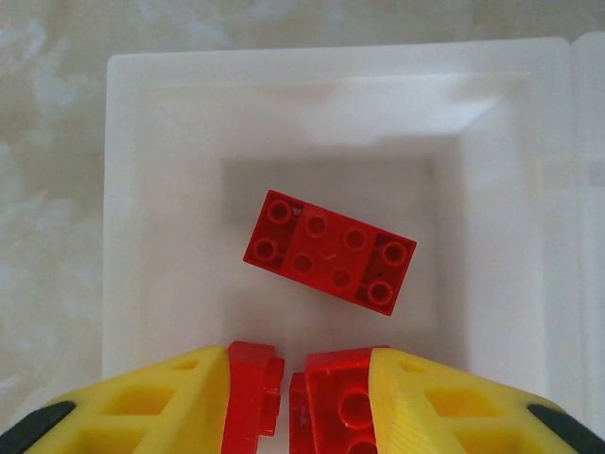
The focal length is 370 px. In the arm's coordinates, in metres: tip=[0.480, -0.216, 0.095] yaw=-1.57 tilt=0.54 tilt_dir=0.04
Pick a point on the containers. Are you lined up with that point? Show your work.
Containers: pixel (161, 85)
Spot straight below the gripper: (302, 319)
Error right in the image: about -0.037 m
Error up in the image: about 0.073 m
Image right, in the arm's axes = (cos(yaw), sin(yaw)) = (cos(-1.57), sin(-1.57)) = (0.001, -1.000)
Image up, in the arm's axes = (-sin(yaw), cos(yaw)) = (1.000, 0.001)
Move = error right * image right + error up * image up = -0.037 * (0.001, -1.000) + 0.073 * (1.000, 0.001) = (0.073, 0.037) m
New position = tip + move = (0.480, -0.216) + (0.073, 0.037) = (0.553, -0.179) m
Length of the move = sqrt(0.073^2 + 0.037^2) = 0.082 m
Lined up (within 0.02 m)? 0.082 >= 0.02, so no
